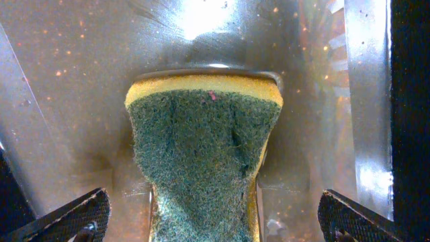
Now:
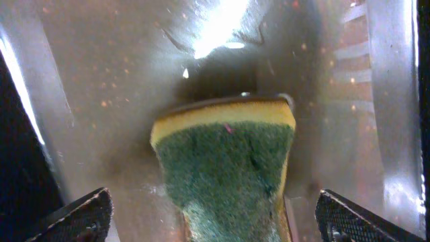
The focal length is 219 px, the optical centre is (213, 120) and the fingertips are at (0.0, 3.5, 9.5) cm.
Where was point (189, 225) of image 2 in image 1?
[157, 199]
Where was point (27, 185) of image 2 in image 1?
out of view
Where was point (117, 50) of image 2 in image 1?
[68, 12]
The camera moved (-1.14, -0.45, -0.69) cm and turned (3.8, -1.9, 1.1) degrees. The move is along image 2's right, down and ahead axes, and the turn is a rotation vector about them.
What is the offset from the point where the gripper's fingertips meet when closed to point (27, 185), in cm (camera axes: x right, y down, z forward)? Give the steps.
Same point in image 1: out of view, so can't triangulate
Estimated depth ~ 9.9 cm
Right of the camera = (x - centre x) * depth / focal length = (27 - 213) * 9.9 / 219 = -8.4 cm
Down from the camera = (y - centre y) * depth / focal length = (185 - 120) * 9.9 / 219 = 2.9 cm
Offset = (right, down, depth) - fingertips = (-8.4, 2.9, 9.9) - (0.0, 3.5, 9.5) = (-8.4, -0.6, 0.4) cm
Would the fingertips close on that exact spot? no
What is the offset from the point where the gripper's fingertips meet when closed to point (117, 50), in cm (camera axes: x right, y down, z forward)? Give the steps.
Same point in image 1: (68, 12)
Lens distortion: small
Corrected for the turn = (68, 12) rotated by (-3.8, 1.9, -1.1) degrees = (80, 34)
Parallax in x = 80 - 117 = -37 px
Pixels from centre = 80 - 213 = -133 px
Depth = (focal length * move right - pixels from centre * move ahead) / parallax = (219 * (-1.14) - (-133) * (-0.69)) / (-37) = (-249.66 - 91.77) / (-37) = -341.43 / (-37) = 9.2 cm
Right of the camera = (x - centre x) * depth / focal length = (117 - 213) * 9.2 / 219 = -4.0 cm
Down from the camera = (y - centre y) * depth / focal length = (50 - 120) * 9.2 / 219 = -2.9 cm
Offset = (right, down, depth) - fingertips = (-4.0, -2.9, 9.2) - (0.0, 3.5, 9.5) = (-4.0, -6.4, -0.3) cm
Would the fingertips close on that exact spot? no
